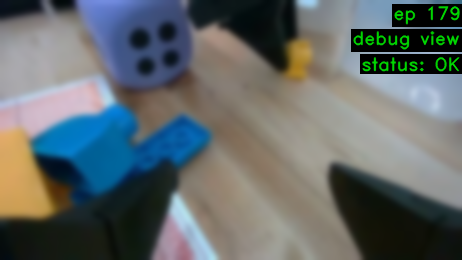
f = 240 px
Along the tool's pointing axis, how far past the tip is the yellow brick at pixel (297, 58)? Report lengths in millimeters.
about 141 mm

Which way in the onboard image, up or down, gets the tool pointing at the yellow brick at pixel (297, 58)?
up

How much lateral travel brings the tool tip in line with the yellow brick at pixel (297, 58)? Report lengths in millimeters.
right by 54 mm

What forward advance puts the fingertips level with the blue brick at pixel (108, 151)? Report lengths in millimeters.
about 26 mm

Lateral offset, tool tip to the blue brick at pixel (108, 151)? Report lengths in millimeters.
left by 81 mm

